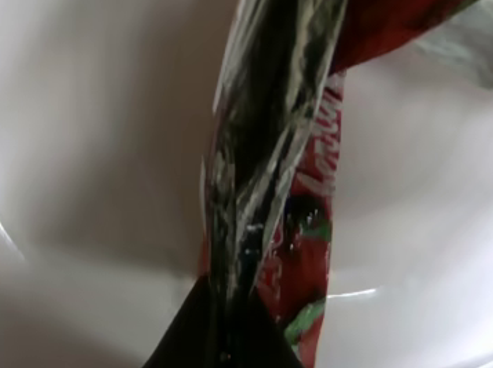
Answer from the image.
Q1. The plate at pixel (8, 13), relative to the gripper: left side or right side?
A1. Easy: left.

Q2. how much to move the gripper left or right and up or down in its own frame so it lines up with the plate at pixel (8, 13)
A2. The gripper should go 4.2 centimetres left and 5.6 centimetres up.

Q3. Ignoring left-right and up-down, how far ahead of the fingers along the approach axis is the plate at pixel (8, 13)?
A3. That'd be 1.9 centimetres.

